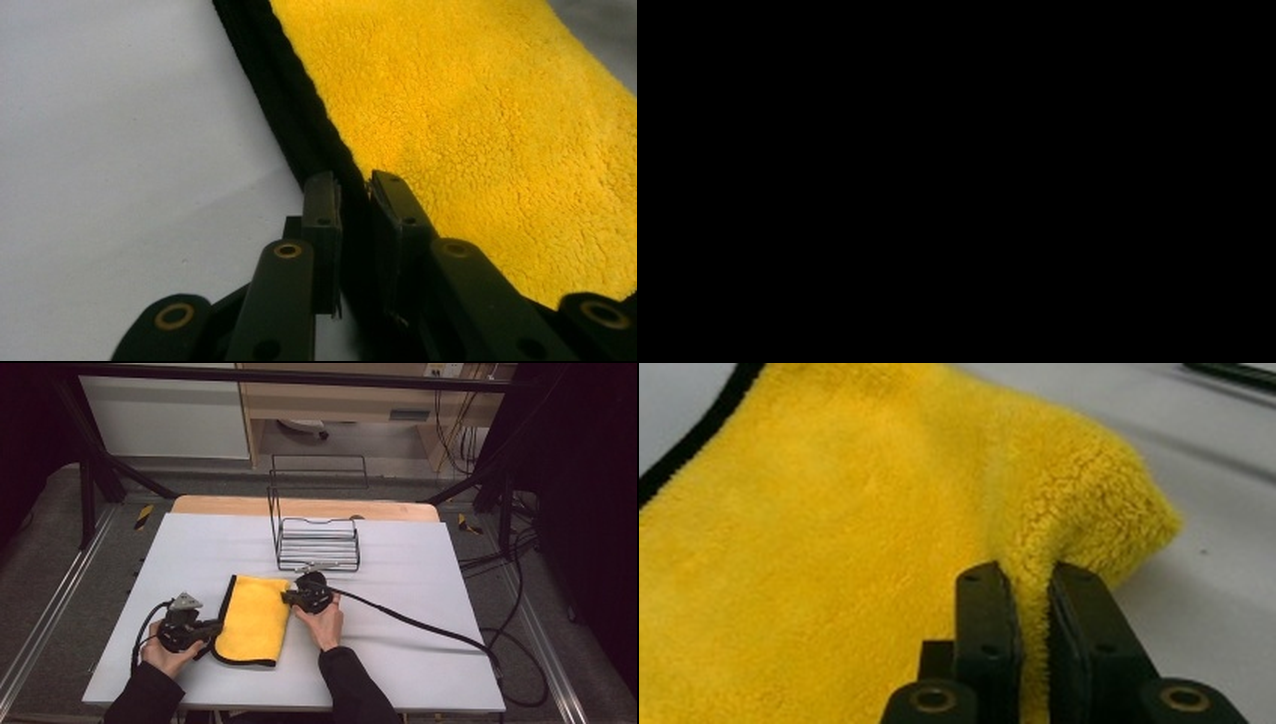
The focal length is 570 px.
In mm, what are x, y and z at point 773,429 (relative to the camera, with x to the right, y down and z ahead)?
(-58, -36, 182)

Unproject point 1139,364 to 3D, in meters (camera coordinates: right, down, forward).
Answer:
(0.052, -0.051, 0.161)

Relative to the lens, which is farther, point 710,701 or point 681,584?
point 681,584

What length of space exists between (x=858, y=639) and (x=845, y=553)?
0.106ft

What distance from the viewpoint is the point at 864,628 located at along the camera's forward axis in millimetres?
131

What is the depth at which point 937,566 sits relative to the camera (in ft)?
0.438

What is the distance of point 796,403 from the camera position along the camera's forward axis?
0.593 feet

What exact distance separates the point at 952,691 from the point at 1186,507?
0.291 feet

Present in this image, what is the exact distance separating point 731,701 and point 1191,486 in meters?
0.120

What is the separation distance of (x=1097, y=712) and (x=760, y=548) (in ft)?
0.404

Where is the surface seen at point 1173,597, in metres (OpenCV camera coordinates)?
(0.047, 0.012, 0.122)

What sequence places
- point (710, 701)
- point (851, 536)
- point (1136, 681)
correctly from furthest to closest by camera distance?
point (851, 536)
point (710, 701)
point (1136, 681)

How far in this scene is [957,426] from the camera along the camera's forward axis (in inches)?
5.89

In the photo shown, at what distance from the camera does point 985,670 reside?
0.074 meters

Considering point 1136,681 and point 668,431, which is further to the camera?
point 668,431

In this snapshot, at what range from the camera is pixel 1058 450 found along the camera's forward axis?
112 mm

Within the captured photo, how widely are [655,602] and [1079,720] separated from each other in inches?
5.32

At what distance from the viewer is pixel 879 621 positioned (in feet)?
0.428

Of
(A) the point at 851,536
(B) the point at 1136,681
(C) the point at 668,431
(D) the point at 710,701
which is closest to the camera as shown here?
(B) the point at 1136,681

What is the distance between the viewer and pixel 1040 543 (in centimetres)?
10.0

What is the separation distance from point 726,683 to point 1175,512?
0.112 meters

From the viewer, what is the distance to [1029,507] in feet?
0.348

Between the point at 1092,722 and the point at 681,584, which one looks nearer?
the point at 1092,722
